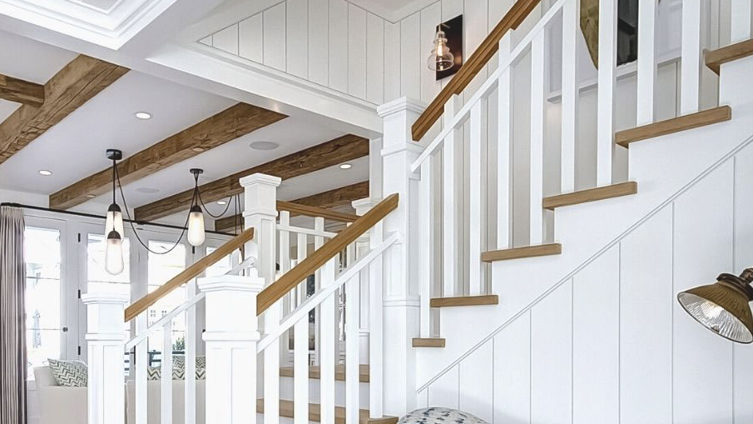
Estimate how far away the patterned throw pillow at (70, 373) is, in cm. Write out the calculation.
Opposite edges: (48, 366), (87, 369)
Physical span ≈ 35.5 cm
Apparent span = √((87 − 48)² + (369 − 366)²) = 39 px
Focal length ≈ 670 px
Depth = focal length × physical span / apparent span = 670 × 35.5 / 39 = 609.9 cm
